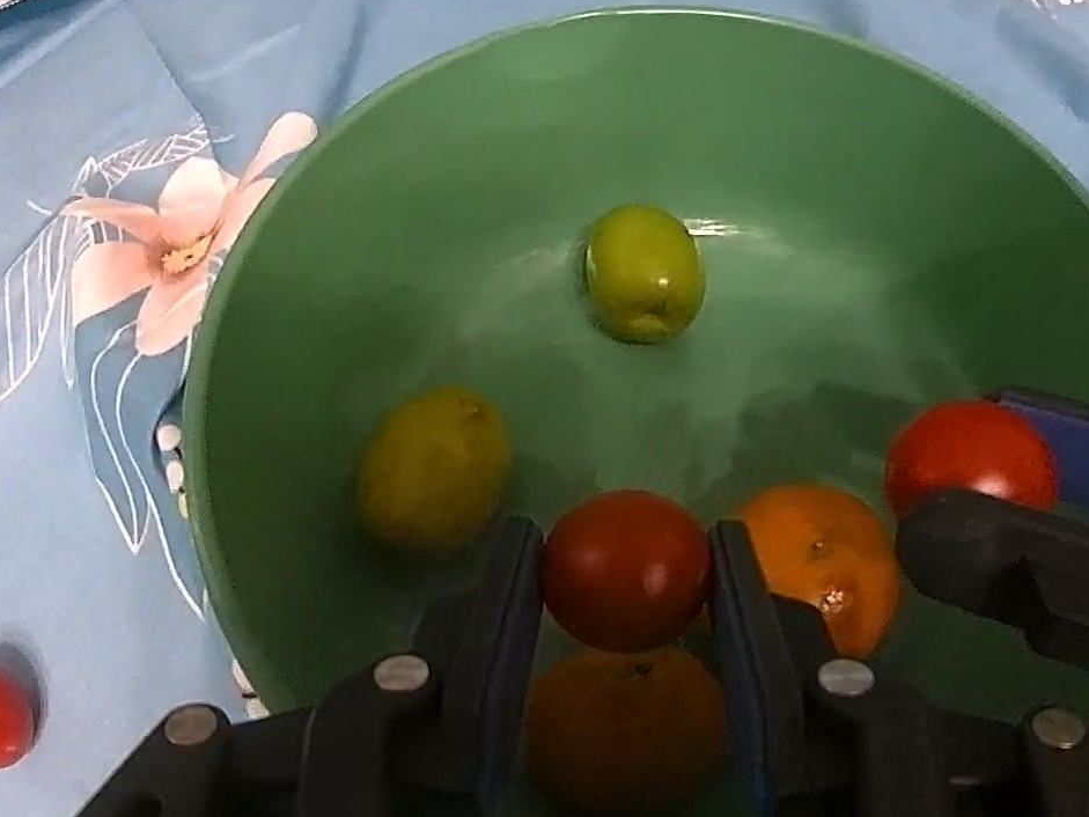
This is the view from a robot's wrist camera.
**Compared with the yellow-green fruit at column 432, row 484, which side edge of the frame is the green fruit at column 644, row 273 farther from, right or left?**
Left

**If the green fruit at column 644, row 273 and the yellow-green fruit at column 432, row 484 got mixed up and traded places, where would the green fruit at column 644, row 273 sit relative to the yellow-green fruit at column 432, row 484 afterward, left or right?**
Left

